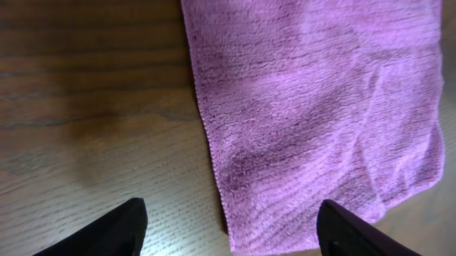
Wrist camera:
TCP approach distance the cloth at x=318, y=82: 4.5 in.
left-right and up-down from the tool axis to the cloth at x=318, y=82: Right by 2.9 in; up by 0.9 in.
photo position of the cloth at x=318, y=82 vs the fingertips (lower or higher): Higher.
